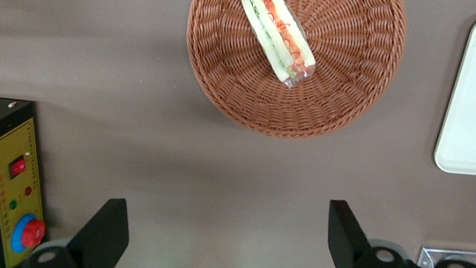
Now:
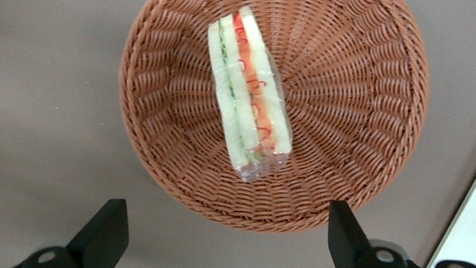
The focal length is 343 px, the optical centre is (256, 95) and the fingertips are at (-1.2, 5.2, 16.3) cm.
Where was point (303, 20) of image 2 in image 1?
out of view
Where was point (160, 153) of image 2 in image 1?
[224, 94]
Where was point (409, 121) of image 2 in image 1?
[395, 34]
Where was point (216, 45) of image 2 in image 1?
[249, 8]
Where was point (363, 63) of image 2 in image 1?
[355, 0]
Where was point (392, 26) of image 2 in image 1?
out of view
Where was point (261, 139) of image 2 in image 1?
[294, 59]
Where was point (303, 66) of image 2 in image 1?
[312, 11]
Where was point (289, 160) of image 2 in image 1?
[315, 82]
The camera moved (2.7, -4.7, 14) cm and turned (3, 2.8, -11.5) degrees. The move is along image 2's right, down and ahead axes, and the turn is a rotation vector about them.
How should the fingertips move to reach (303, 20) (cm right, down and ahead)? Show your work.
Match in image 1: out of view, so can't triangulate
Depth by eye ≈ 34.3 cm
Right of the camera = (x - centre x) * depth / focal length = (303 - 256) * 34.3 / 343 = 4.7 cm
Down from the camera = (y - centre y) * depth / focal length = (20 - 95) * 34.3 / 343 = -7.5 cm
Offset = (right, down, depth) - fingertips = (4.7, -7.5, 34.3) - (-1.2, 5.2, 16.3) = (5.9, -12.7, 18.0) cm
Would the fingertips close on that exact spot? no
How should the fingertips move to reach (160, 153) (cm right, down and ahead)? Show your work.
Match in image 1: (224, 94)
Lens distortion: small
With the camera's turn undone = (224, 94) rotated by (-3, -2.8, 11.5) degrees = (206, 104)
Shift in y = 104 - 153 = -49 px
Pixels from centre = 104 - 95 = 9 px
Depth = (focal length * move down - pixels from centre * move ahead) / shift = (343 * (-4.7) - 9 * 14) / (-49) = (-1612.1 - 126) / (-49) = -1738.1 / (-49) = 35.5 cm
Right of the camera = (x - centre x) * depth / focal length = (160 - 256) * 35.5 / 343 = -9.9 cm
Down from the camera = (y - centre y) * depth / focal length = (153 - 95) * 35.5 / 343 = 6.0 cm
Offset = (right, down, depth) - fingertips = (-9.9, 6.0, 35.5) - (-1.2, 5.2, 16.3) = (-8.7, 0.8, 19.2) cm
Would the fingertips close on that exact spot? no
